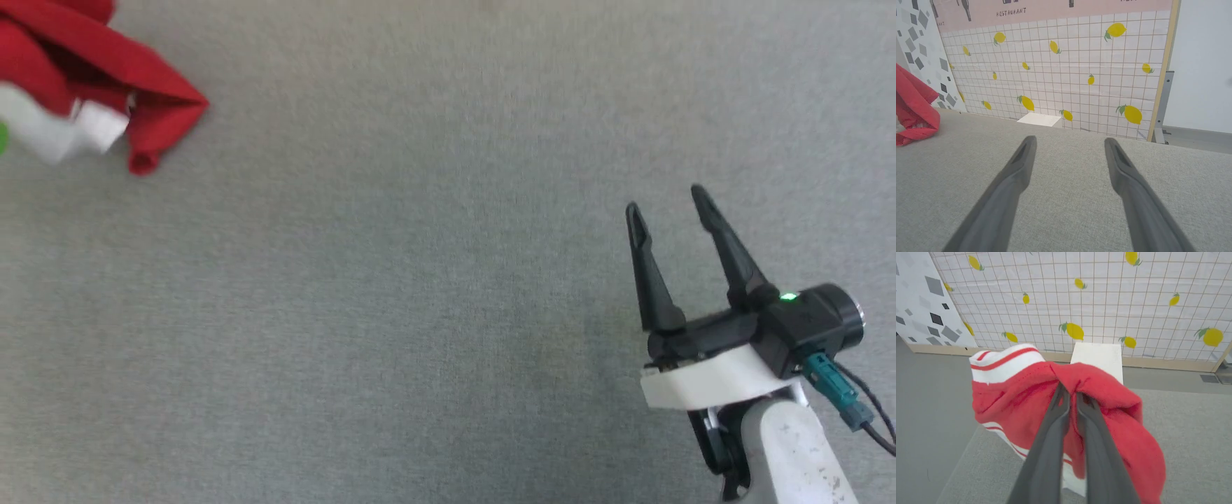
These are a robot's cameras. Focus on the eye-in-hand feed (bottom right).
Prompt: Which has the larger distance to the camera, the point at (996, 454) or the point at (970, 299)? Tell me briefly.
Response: The farther one is the point at (970, 299).

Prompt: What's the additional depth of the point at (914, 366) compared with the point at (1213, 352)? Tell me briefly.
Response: Around 348 millimetres deeper.

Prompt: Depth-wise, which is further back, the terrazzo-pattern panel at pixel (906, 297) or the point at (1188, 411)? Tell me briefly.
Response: The terrazzo-pattern panel at pixel (906, 297) is further.

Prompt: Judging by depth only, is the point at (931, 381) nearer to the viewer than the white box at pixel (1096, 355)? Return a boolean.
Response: false

